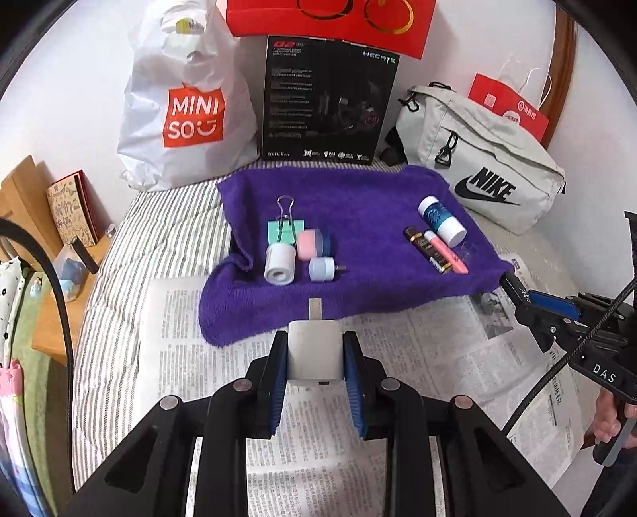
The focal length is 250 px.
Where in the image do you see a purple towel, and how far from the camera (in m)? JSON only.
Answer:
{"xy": [358, 191], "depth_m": 0.349}

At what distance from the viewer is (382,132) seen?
46.0 cm

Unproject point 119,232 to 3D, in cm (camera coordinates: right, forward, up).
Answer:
(-28.4, 26.7, 6.3)

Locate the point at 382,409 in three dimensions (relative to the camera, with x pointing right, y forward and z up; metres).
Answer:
(0.022, 0.068, -0.042)

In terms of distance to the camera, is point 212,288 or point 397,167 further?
point 397,167

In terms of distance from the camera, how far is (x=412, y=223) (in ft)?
1.07

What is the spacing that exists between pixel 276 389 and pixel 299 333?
3.1 centimetres

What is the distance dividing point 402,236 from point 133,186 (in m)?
0.43

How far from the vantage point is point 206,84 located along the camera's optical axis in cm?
19.9

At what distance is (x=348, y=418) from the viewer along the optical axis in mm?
170

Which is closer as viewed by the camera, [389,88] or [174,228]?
[174,228]

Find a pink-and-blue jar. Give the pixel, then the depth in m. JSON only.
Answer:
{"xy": [315, 243], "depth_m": 0.252}

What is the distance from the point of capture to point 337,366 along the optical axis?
0.325 ft

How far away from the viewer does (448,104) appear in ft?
0.94

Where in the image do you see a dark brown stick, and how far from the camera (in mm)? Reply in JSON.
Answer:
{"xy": [426, 249], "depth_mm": 282}

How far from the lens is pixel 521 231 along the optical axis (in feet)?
1.22

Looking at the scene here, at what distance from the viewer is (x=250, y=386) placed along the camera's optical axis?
74mm

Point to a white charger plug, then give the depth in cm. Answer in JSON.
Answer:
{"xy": [315, 350], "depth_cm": 10.2}

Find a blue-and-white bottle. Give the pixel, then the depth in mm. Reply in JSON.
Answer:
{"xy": [442, 222], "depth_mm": 296}

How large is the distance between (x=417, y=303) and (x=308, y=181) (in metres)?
0.22

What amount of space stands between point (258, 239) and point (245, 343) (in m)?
0.12

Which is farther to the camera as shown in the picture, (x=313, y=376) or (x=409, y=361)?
(x=409, y=361)

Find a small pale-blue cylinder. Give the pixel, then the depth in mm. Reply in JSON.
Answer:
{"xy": [321, 269], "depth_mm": 232}
